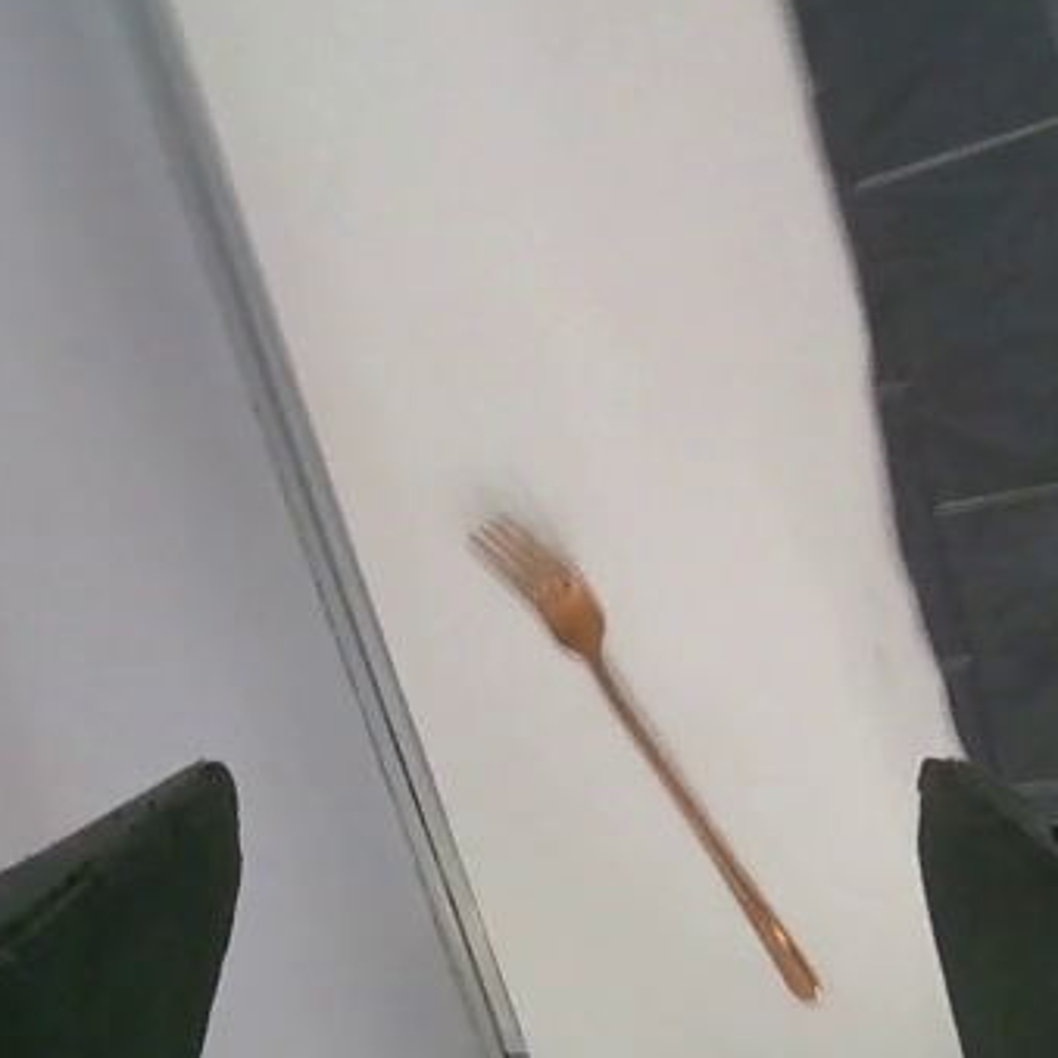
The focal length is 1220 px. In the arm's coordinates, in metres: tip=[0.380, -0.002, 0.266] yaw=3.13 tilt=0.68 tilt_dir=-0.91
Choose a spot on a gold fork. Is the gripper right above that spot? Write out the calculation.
Gold fork: pixel (516, 557)
Where the gripper would land: (970, 433)
Gap right in the picture ≈ -0.157 m
Gap up in the picture ≈ -0.058 m
Picture right, in the arm's axes = (cos(yaw), sin(yaw)) = (cos(3.13), sin(3.13)) = (-1.000, 0.012)
Picture up, in the arm's axes = (-sin(yaw), cos(yaw)) = (-0.012, -1.000)
Move = gap right * picture right + gap up * picture up = -0.157 * (-1.000, 0.012) + (-0.058) * (-0.012, -1.000) = (0.158, 0.056) m
Target = tip + move = (0.380, -0.002) + (0.158, 0.056) = (0.538, 0.054) m
Length of the move = sqrt(0.158^2 + 0.056^2) = 0.168 m
Lined up (within 0.02 m)? 0.168 >= 0.02, so no
